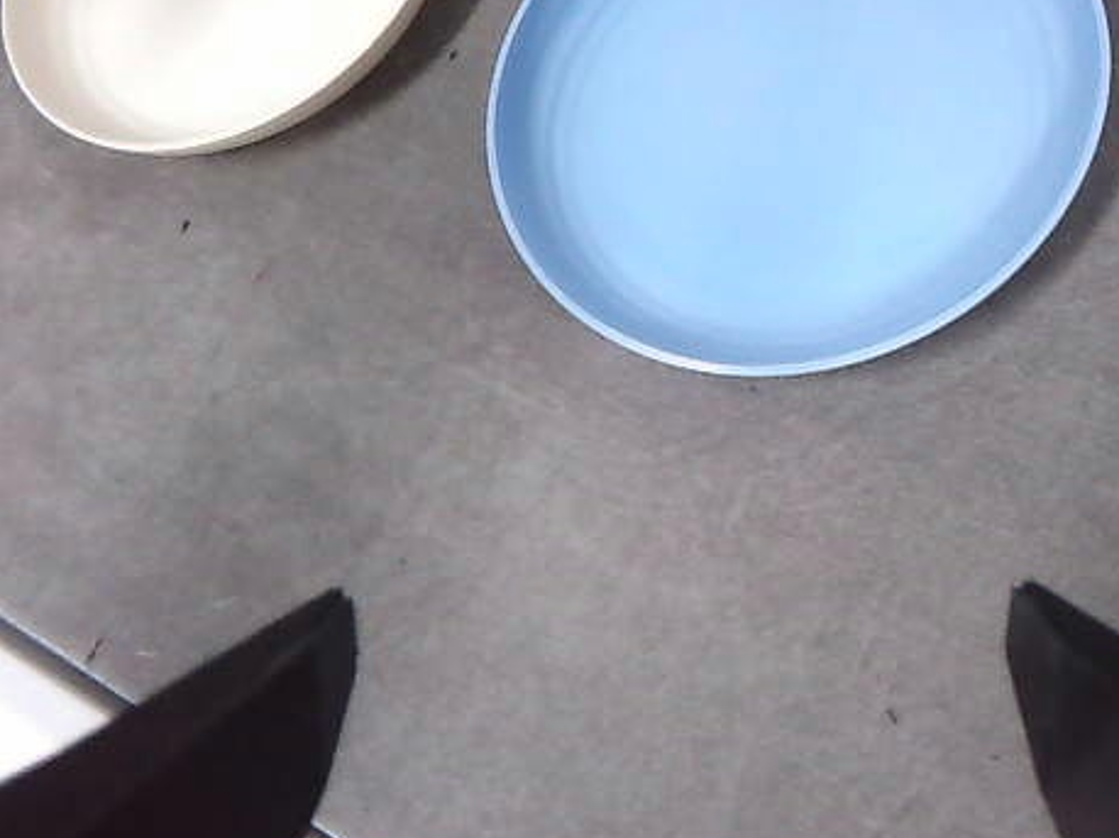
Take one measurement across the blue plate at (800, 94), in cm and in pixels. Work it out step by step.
Actual size ≈ 19.7 cm
Opposite edges: (492, 98), (1105, 98)
Size in pixels = 1105 − 492 = 613 px
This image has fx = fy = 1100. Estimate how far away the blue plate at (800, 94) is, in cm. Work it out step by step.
Distance from the camera = focal length × actual size / size in pixels = 1100 × 19.7 / 613 = 35.4 cm
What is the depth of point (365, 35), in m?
0.424
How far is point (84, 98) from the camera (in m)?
0.437
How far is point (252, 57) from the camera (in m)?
0.431
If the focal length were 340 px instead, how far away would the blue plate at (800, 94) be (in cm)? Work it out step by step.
Distance from the camera = focal length × actual size / size in pixels = 340 × 19.7 / 613 = 10.9 cm
